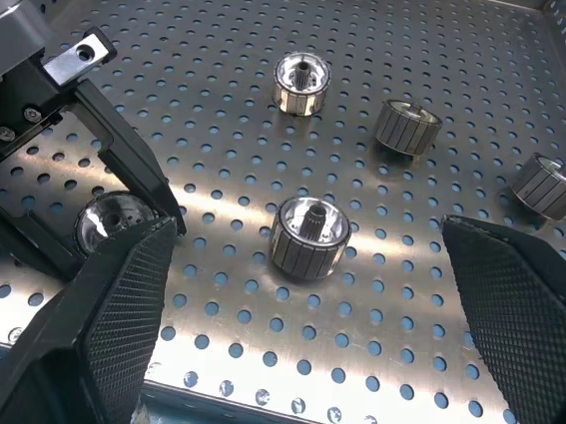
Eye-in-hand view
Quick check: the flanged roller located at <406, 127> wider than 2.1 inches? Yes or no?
No.

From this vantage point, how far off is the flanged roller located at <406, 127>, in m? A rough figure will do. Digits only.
0.24

